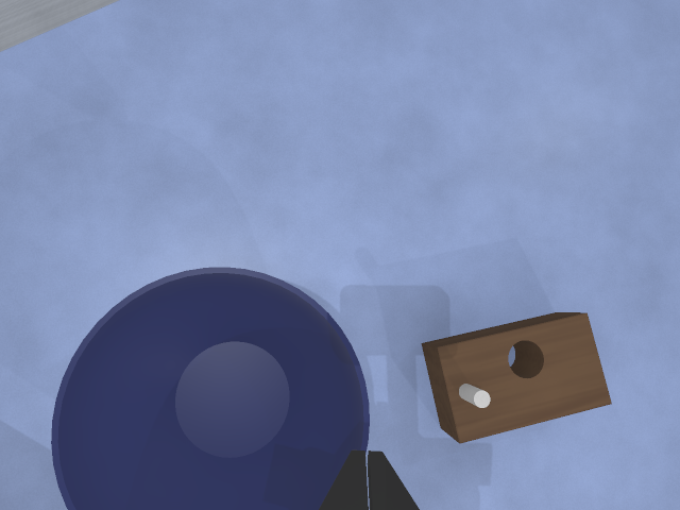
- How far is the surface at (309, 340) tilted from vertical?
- approx. 35°
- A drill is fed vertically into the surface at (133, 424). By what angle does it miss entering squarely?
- approx. 51°
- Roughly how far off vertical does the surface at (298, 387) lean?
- approx. 43°
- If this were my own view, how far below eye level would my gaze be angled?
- approx. 81°
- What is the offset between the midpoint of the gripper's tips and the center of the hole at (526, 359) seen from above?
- approx. 4 inches
